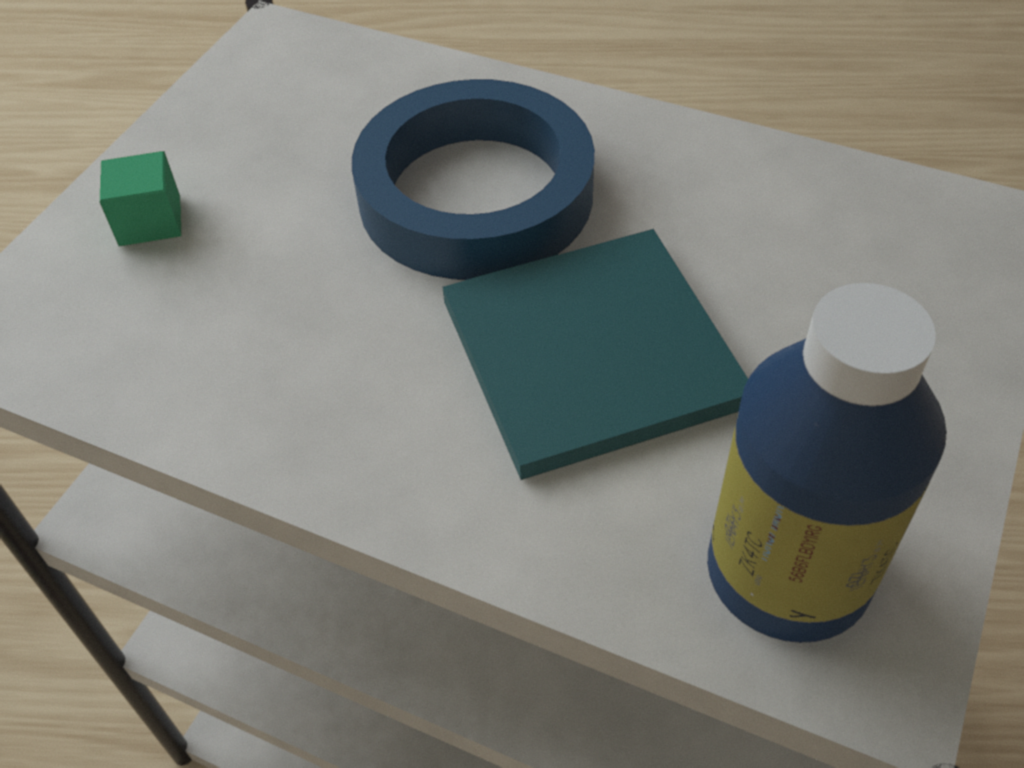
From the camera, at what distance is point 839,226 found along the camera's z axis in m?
0.47

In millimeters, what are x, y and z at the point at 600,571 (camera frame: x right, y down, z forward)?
(30, 64, 371)

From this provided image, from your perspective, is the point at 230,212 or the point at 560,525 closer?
the point at 560,525

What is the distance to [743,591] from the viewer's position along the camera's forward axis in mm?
345

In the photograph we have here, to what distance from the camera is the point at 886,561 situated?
325mm

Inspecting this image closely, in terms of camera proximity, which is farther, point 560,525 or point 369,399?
point 369,399

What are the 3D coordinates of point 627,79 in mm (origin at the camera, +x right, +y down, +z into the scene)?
(134, -353, 1268)

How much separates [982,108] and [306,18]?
0.90 m

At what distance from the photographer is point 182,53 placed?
132.5cm

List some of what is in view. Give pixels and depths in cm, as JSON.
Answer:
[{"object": "tile", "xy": [593, 352], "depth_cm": 41.9}, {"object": "block", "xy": [140, 198], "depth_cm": 45.8}]

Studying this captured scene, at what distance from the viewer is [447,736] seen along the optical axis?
49.2 cm

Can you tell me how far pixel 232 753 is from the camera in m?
0.77

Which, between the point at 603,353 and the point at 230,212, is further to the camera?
the point at 230,212

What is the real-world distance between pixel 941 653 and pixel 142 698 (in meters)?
0.52

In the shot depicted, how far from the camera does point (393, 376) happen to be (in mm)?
427

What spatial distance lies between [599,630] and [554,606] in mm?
17

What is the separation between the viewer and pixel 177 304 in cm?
45.4

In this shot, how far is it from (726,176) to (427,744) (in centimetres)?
35.9
